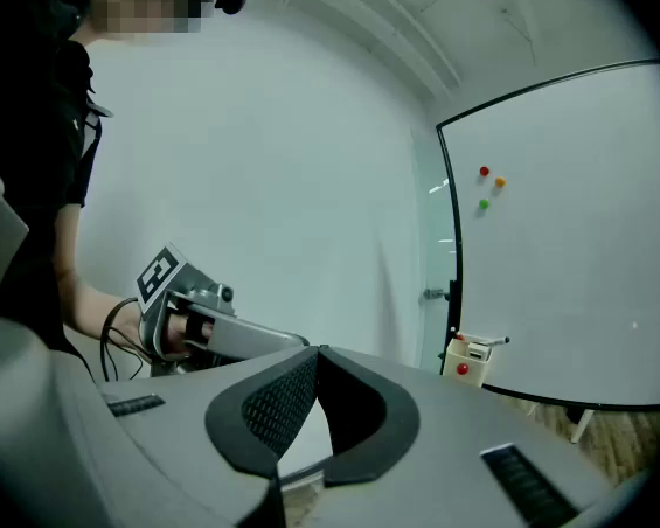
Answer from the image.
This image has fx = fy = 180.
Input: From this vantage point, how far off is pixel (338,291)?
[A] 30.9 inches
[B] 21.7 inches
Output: A
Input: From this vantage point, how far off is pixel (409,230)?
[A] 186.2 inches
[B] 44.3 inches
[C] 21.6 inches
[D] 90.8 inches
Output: B
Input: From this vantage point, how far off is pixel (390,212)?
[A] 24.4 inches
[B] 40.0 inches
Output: B
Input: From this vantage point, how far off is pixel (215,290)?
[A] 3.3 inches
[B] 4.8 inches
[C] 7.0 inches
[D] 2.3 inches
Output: C
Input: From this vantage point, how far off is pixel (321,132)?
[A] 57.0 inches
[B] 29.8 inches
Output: B
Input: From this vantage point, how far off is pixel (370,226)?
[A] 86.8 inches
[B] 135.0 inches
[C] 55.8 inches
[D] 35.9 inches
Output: D
